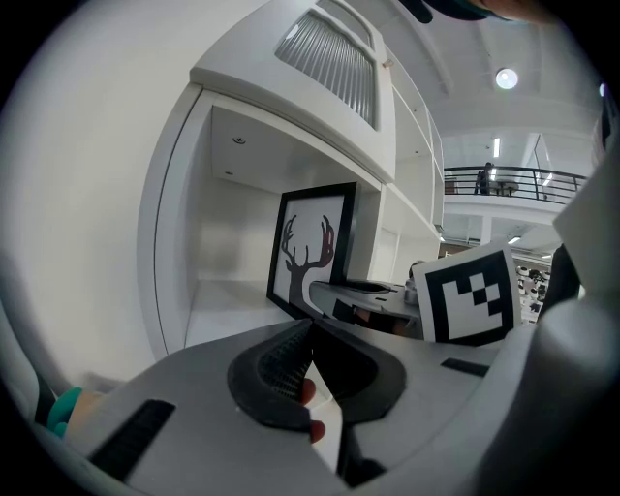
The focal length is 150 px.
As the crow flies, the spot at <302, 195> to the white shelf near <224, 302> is 8.8 inches.
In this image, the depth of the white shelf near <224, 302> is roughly 8.6 inches.
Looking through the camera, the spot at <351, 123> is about 5.8 inches away.
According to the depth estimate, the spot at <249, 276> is 13.8 inches from the camera.
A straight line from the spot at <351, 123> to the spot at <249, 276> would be 14.6 inches long.
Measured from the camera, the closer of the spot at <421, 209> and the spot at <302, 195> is the spot at <302, 195>.
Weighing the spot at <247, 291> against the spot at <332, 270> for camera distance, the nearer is the spot at <332, 270>.
